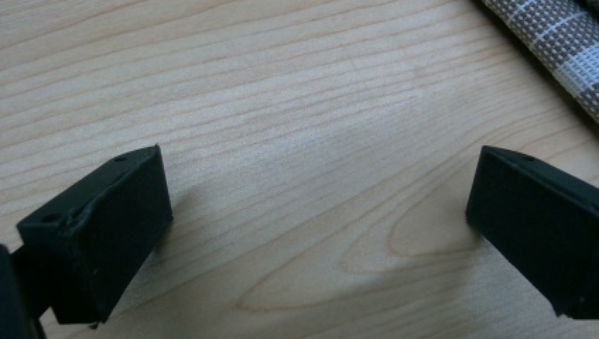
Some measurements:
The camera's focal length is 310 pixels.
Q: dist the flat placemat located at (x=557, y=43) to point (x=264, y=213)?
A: 4.5 inches
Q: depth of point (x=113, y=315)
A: 3.3 inches
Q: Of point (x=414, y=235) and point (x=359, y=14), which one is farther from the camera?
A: Point (x=359, y=14)
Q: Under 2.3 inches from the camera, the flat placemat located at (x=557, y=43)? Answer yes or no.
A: No
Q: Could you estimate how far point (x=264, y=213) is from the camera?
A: 3.7 inches
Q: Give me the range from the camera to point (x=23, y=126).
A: 4.1 inches
